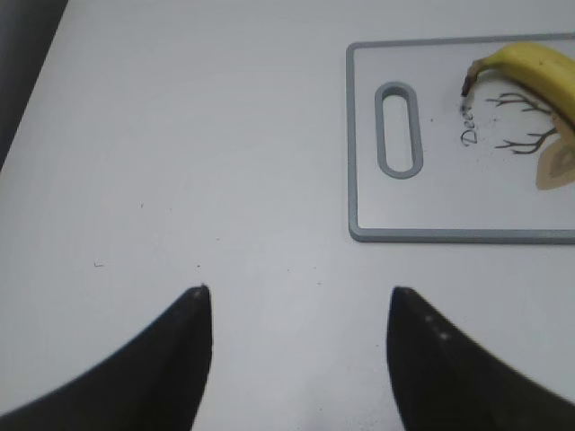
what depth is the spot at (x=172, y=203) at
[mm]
413 millimeters

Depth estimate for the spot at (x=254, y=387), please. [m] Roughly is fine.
0.33 meters

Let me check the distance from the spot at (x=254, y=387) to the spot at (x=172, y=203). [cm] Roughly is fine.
18 centimeters

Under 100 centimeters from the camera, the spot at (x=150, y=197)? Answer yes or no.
Yes

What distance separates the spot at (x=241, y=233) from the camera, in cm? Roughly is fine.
39 centimeters

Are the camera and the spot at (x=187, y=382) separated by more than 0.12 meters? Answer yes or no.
No

